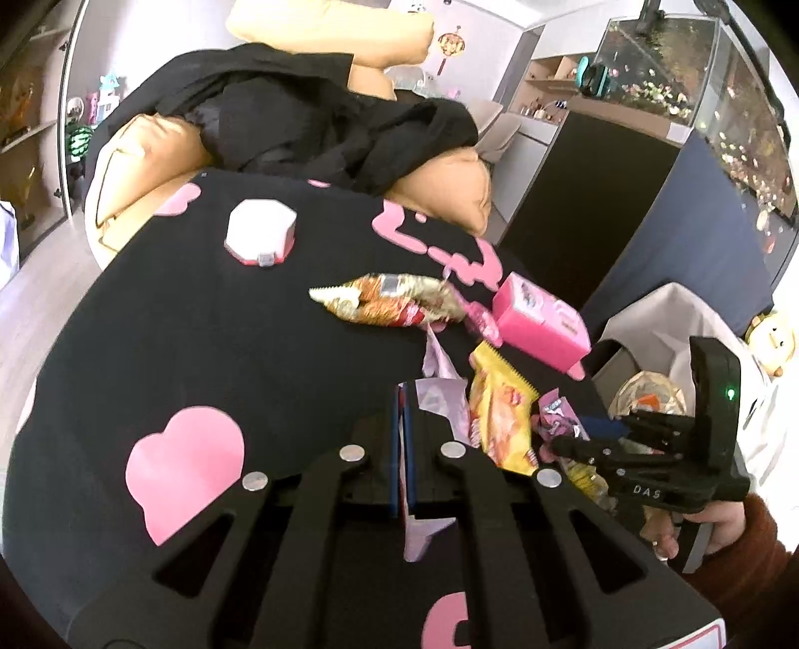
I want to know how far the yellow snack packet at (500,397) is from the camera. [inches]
about 9.0 inches
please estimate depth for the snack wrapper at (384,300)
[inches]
about 9.4 inches
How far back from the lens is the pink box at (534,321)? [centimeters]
about 28.5 centimeters
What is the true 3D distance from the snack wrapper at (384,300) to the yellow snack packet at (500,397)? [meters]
about 0.120 meters
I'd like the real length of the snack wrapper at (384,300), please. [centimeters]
about 12.5 centimeters
